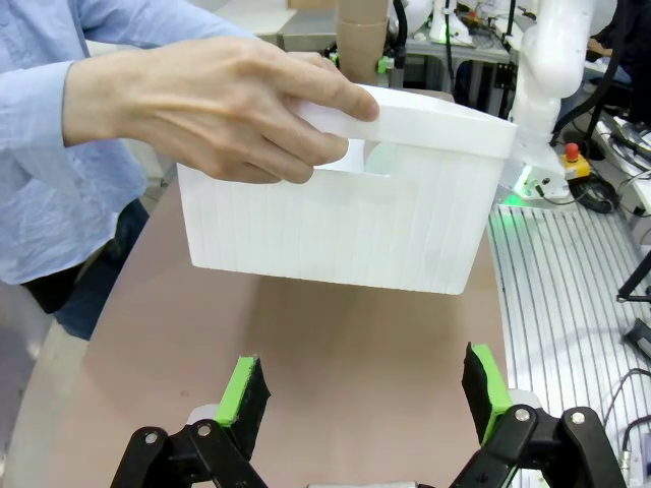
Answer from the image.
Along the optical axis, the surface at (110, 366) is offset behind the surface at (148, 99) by 11 inches.
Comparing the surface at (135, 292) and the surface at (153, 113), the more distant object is the surface at (135, 292).
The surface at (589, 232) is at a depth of 30 inches.
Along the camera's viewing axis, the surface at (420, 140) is 9 inches out.
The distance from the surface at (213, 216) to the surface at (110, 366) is 13 inches.
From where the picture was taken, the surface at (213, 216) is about 12 inches away.
